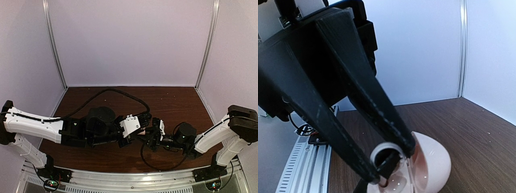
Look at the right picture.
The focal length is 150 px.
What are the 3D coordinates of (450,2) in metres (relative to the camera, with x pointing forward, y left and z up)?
(0.665, -0.364, 0.538)

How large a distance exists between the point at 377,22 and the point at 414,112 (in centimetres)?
44.0

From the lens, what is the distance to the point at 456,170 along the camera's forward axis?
11.70 inches

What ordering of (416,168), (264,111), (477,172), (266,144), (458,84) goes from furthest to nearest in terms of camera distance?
1. (458,84)
2. (264,111)
3. (266,144)
4. (477,172)
5. (416,168)

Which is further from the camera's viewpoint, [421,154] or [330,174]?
[330,174]

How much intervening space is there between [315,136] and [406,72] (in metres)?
0.51

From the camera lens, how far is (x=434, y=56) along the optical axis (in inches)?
29.06

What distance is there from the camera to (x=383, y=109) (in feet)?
0.17

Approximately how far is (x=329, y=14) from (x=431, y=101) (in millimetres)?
805

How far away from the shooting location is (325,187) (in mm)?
257

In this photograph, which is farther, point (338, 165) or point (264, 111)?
point (264, 111)

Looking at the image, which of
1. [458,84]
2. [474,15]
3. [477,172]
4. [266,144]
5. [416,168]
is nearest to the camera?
[416,168]

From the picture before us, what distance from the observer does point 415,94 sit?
30.39 inches

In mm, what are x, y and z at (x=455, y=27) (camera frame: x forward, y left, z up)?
(720, -397, 396)

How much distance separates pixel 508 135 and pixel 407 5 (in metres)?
0.72

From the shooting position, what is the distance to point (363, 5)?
0.09 meters

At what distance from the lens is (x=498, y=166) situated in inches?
10.89

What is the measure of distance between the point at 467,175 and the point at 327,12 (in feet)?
1.27

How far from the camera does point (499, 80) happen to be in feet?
1.83

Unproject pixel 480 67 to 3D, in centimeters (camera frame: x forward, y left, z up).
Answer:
(67.4, -50.5, 15.4)

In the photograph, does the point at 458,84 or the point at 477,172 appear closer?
the point at 477,172

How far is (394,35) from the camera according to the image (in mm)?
653

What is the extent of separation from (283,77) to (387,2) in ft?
2.29
